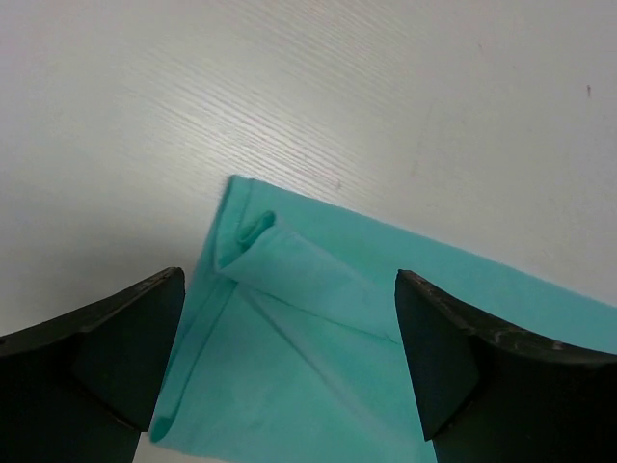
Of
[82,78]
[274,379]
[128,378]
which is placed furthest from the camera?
[274,379]

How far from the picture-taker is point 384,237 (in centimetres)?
29.1

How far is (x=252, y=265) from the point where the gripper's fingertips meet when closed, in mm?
116

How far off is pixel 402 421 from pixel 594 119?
1.056ft

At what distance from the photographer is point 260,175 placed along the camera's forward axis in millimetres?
259

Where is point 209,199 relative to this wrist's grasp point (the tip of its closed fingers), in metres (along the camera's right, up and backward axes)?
(-0.055, 0.041, -0.101)

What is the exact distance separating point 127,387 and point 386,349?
0.238 meters

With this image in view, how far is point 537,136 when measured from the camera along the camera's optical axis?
0.326 metres

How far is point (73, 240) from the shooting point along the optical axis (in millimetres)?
229

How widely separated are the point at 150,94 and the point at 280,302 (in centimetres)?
16.1

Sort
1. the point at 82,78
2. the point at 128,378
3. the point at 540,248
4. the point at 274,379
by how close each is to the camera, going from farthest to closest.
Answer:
the point at 540,248
the point at 274,379
the point at 82,78
the point at 128,378

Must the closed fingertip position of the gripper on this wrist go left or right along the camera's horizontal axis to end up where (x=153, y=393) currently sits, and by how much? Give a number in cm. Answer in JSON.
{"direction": "left", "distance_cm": 4.2}

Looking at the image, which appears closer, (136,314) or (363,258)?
(136,314)

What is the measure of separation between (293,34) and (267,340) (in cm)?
21.3

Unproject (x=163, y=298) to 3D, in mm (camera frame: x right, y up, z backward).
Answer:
(-47, -22, -129)

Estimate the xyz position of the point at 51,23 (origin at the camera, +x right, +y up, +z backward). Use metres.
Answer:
(-0.142, 0.120, -0.213)

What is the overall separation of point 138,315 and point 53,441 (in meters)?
0.039

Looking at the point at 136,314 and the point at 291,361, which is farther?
the point at 291,361

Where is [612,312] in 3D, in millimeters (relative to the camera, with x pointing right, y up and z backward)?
(317, -78, -381)

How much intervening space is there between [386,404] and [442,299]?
0.780ft

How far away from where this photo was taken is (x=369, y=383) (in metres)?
0.304

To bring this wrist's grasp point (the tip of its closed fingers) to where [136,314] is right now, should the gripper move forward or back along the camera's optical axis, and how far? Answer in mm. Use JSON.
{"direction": "back", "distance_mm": 41}

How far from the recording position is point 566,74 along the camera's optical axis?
32.8 cm

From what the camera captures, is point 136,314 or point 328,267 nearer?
point 136,314

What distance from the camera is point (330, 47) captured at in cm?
26.3

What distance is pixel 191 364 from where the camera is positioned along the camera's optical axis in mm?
258

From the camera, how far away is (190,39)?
0.772 feet
